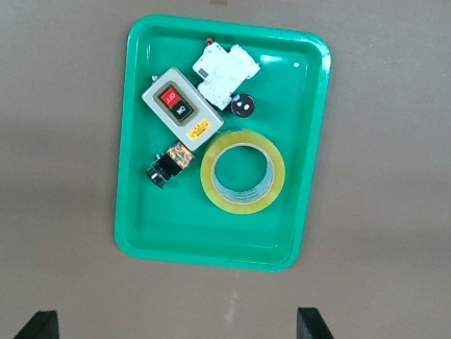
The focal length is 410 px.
Is the statement 'the tape is to the left of the gripper, as the camera sees it' false or true?
=> False
Were the tape dragged directly away from the gripper, would it drift right or left in this view?
=> Right
